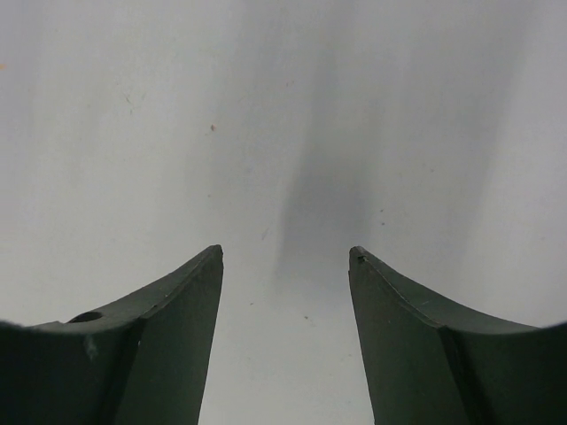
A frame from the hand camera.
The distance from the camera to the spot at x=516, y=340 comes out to four centimetres.
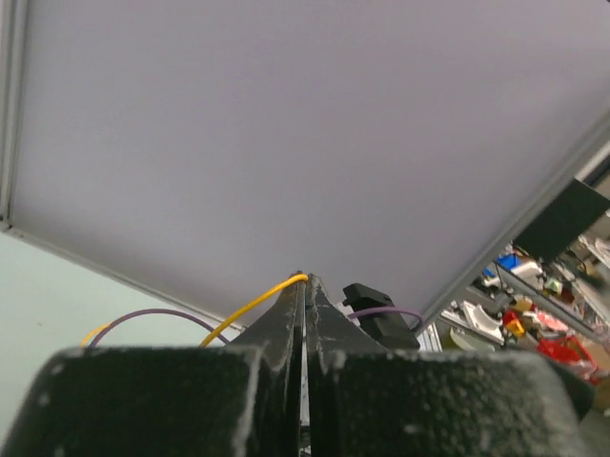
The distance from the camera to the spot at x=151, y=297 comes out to eighty-eight centimetres.
